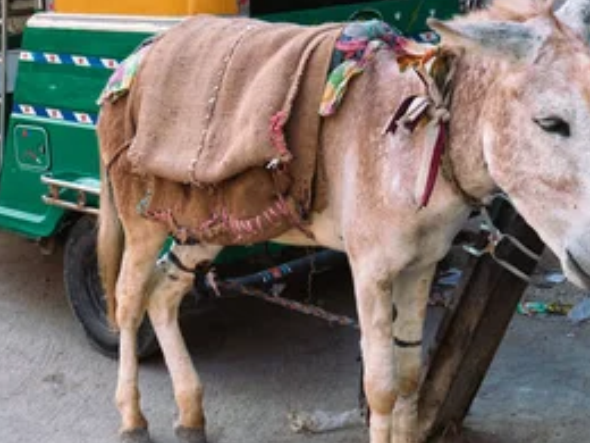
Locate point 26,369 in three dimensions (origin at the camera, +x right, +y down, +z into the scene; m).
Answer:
(-1.11, 0.61, 5.71)

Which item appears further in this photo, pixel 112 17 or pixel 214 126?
pixel 112 17

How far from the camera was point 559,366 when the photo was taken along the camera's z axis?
552cm

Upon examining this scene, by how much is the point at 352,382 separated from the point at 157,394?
767 mm

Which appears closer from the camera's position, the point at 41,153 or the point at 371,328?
the point at 371,328

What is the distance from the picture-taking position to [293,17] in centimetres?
558

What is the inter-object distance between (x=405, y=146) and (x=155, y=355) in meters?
2.06

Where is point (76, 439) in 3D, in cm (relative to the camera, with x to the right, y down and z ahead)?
(-79, 78, 497)

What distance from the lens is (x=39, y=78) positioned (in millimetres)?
5639

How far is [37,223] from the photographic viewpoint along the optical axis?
230 inches

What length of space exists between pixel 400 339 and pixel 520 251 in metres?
0.46

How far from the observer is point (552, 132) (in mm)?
3398

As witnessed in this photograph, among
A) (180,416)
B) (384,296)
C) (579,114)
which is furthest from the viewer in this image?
(180,416)

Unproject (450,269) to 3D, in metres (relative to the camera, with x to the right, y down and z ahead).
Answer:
(0.76, 0.23, 6.73)

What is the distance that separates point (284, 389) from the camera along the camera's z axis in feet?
17.7

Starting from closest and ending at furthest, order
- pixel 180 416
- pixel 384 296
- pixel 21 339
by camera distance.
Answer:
pixel 384 296, pixel 180 416, pixel 21 339

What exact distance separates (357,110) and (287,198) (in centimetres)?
37

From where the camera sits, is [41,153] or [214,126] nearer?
[214,126]

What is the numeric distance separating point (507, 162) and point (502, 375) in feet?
6.86

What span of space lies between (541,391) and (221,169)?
173cm

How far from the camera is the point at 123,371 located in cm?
487

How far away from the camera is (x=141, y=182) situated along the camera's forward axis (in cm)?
470

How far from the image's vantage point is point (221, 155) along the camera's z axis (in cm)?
429
